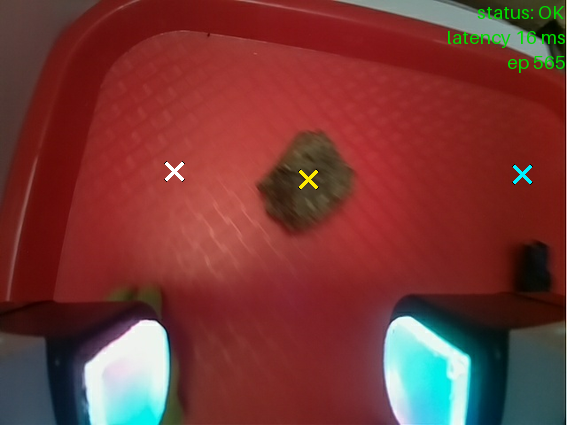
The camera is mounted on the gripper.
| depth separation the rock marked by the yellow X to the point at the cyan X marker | 4 centimetres. |
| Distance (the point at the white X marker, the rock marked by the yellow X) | 6 centimetres. |
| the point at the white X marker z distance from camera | 13 centimetres. |
